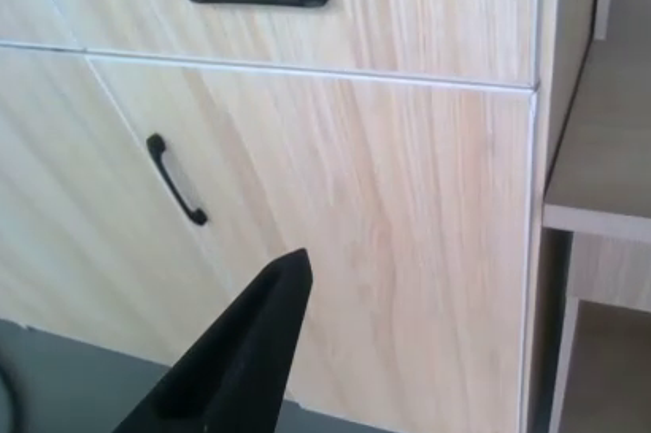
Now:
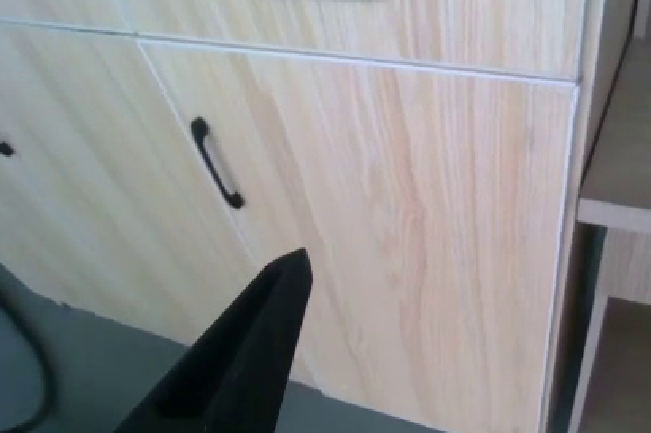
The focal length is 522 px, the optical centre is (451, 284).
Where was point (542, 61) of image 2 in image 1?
[497, 69]
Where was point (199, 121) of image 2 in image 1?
[155, 138]
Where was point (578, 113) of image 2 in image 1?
[538, 120]
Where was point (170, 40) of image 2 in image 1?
[120, 56]
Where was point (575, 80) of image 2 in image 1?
[532, 86]
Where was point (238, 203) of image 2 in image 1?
[201, 220]
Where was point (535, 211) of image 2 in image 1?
[501, 219]
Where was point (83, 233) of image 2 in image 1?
[44, 255]
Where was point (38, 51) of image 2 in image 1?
out of view
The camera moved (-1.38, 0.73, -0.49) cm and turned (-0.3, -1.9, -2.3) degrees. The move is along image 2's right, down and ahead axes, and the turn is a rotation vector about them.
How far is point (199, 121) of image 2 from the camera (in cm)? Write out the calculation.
In image 1: (155, 138)
Lens distortion: small
Corrected for the turn = (155, 138) rotated by (0.3, 1.9, 2.3) degrees = (183, 126)
Disparity in x = 183 − 199 = -16 px
Pixels from centre = 183 − 451 = -268 px
Depth = (focal length × move right − pixels from centre × move ahead) ÷ disparity = (522 × (-1.38) − (-268) × (-0.49)) ÷ (-16) = (-720.36 − 131.32) ÷ (-16) = -851.68 ÷ (-16) = 53.2 cm
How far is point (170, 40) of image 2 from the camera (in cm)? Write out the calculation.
In image 1: (120, 56)
Lens distortion: small
Corrected for the turn = (120, 56) rotated by (0.3, 1.9, 2.3) degrees = (152, 45)
Disparity in x = 152 − 170 = -18 px
Pixels from centre = 152 − 451 = -299 px
Depth = (focal length × move right − pixels from centre × move ahead) ÷ disparity = (522 × (-1.38) − (-299) × (-0.49)) ÷ (-18) = (-720.36 − 146.51) ÷ (-18) = -866.87 ÷ (-18) = 48.2 cm
